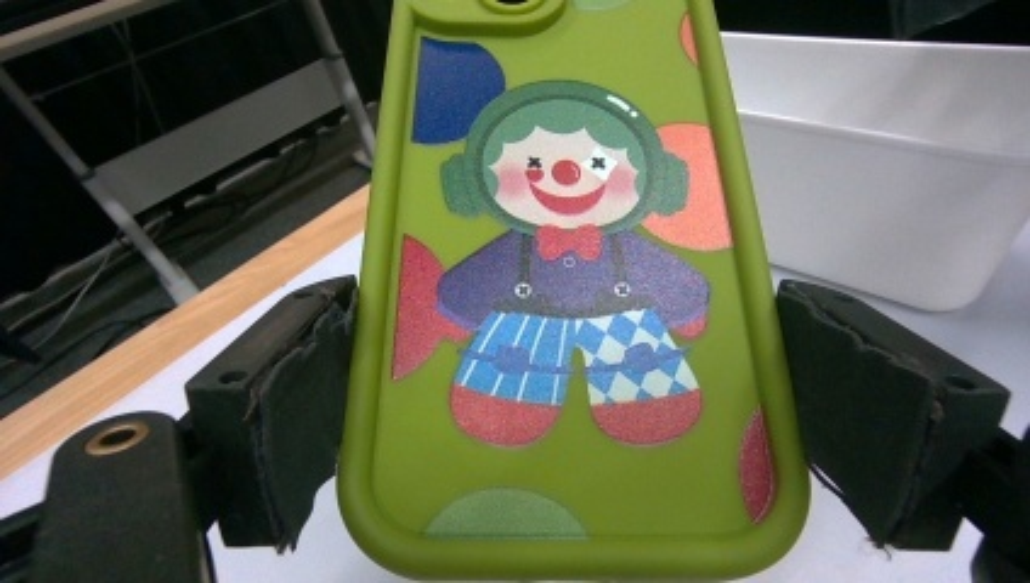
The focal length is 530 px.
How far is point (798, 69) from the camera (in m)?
0.315
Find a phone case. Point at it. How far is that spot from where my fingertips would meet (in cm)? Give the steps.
Where the fingertips would meet: pixel (560, 327), depth ~ 11.4 cm
Phone case: pixel (574, 445), depth ~ 8.1 cm
Ahead = object depth - fingertip depth = 8.1 - 11.4 = -3.3 cm
Right of the fingertips ~ 0.0 cm
Down from the fingertips ~ 1.6 cm
Distance = sqrt(ahead**2 + right**2 + down**2) = sqrt((-3.3)**2 + 0.0**2 + 1.6**2) = 3.7 cm
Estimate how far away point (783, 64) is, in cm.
31.8
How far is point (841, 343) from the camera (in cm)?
7.1
